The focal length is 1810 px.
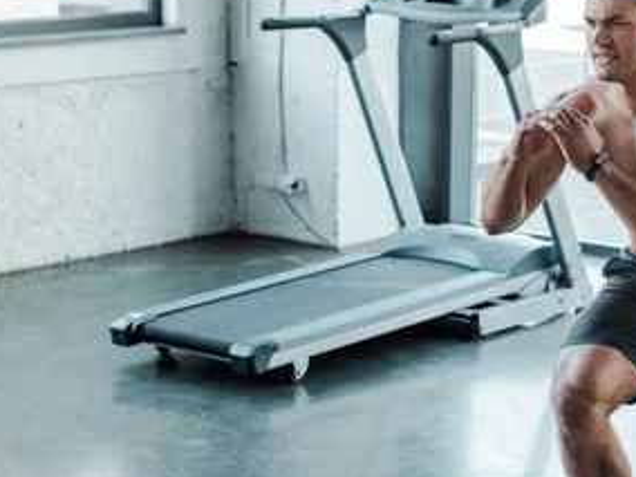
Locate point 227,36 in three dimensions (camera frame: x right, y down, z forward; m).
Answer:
(-0.36, -0.81, 7.36)

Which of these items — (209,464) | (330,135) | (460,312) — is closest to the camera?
(209,464)

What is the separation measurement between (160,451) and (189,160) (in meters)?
2.79

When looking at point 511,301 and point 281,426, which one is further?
point 511,301

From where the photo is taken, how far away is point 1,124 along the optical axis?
260 inches

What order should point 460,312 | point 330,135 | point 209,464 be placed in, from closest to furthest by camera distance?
point 209,464 < point 460,312 < point 330,135

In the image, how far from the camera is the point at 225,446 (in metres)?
4.70

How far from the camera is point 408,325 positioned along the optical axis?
566 cm

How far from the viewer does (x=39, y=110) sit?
6722mm

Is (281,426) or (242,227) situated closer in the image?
(281,426)

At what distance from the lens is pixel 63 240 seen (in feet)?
22.6

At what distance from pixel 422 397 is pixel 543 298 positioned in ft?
3.14

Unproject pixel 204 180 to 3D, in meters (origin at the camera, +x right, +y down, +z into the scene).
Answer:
(-0.46, -0.24, 7.39)

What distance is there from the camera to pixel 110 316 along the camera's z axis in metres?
6.07

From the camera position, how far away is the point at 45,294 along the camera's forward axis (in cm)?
641

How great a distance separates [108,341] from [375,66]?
6.21 feet

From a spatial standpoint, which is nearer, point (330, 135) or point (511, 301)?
point (511, 301)

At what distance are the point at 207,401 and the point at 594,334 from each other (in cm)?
184

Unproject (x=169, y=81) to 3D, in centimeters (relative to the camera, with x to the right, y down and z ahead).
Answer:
(-58, -61, 717)

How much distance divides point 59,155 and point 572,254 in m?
1.99

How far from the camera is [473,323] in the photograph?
573 centimetres

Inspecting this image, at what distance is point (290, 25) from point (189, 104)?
1.53 metres

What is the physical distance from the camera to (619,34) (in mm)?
3365
